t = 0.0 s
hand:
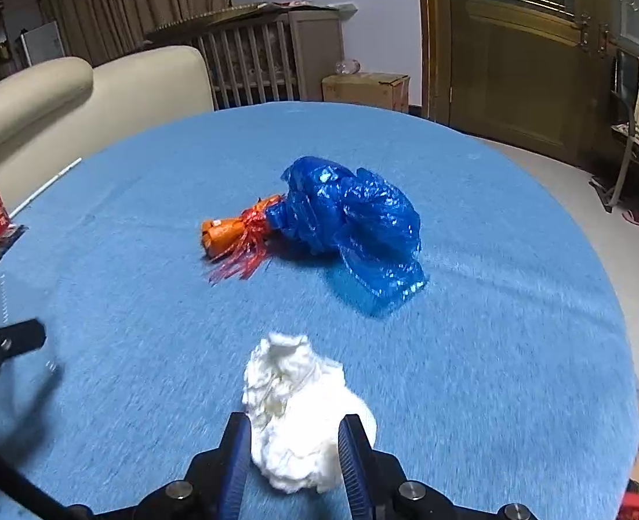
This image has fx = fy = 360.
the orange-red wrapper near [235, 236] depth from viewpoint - 25.5 centimetres.
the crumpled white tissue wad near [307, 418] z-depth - 12.0 centimetres.
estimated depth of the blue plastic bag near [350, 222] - 21.8 centimetres.
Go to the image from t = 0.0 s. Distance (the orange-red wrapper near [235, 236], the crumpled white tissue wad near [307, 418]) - 16.4 centimetres.
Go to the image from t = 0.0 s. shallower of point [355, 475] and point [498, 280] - Point [355, 475].
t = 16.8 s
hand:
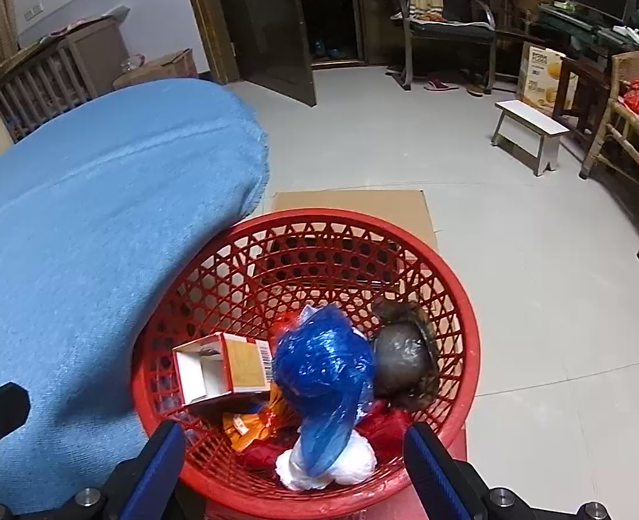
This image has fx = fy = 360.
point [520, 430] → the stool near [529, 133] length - 116.5 centimetres.
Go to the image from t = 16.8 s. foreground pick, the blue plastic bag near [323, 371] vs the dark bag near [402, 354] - The blue plastic bag.
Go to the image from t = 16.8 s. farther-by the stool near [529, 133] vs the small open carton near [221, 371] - 100.3 centimetres.
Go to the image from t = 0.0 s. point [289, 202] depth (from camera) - 23.2 centimetres.
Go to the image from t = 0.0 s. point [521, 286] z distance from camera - 22.1 centimetres.
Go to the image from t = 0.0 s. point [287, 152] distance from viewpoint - 42.3 centimetres.
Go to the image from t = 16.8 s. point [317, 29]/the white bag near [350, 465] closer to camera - The white bag near [350, 465].
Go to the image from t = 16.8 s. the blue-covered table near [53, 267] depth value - 23.0 centimetres.
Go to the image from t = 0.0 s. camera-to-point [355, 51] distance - 214.4 centimetres.
